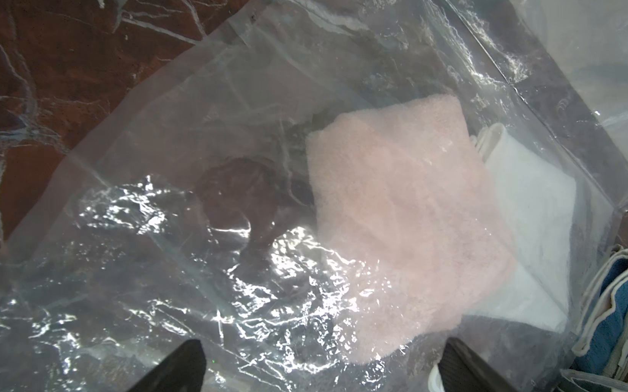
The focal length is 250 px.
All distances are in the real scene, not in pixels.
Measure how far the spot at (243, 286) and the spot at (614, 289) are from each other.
around 19.4 inches

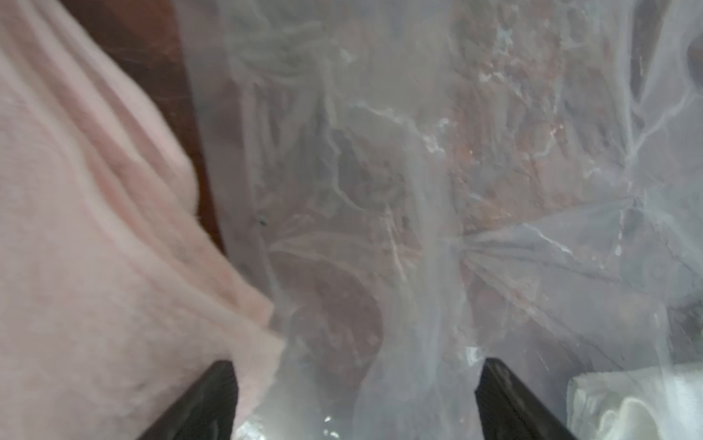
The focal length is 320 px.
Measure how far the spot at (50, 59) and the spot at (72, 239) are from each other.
around 2.0 inches

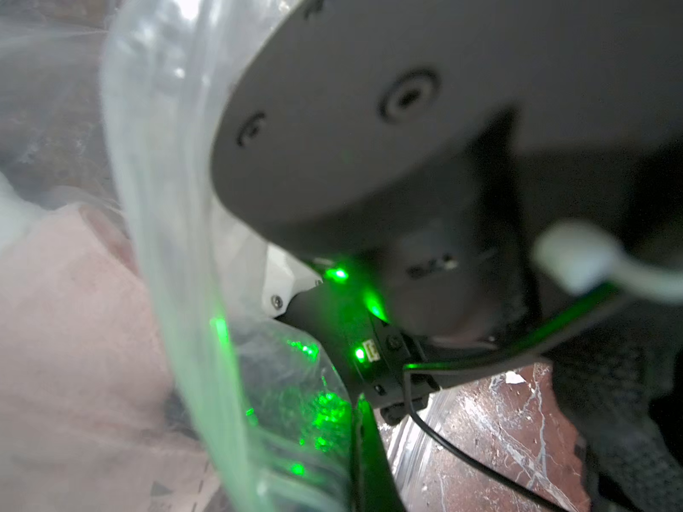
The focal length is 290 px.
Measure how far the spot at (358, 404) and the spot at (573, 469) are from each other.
around 9.3 inches

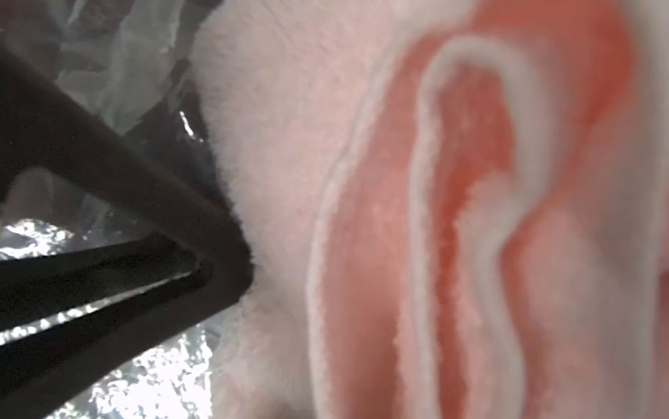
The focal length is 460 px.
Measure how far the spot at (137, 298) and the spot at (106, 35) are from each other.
around 3.4 inches

